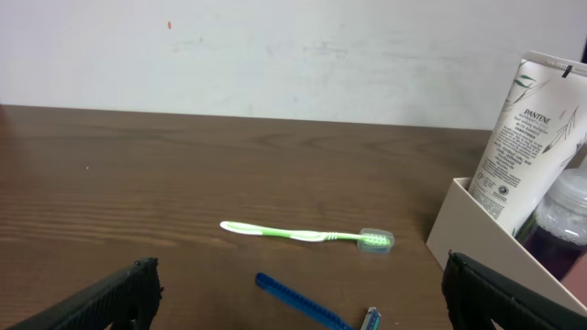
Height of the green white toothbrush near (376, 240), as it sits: 0.9 in
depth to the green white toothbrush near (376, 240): 12.4 in
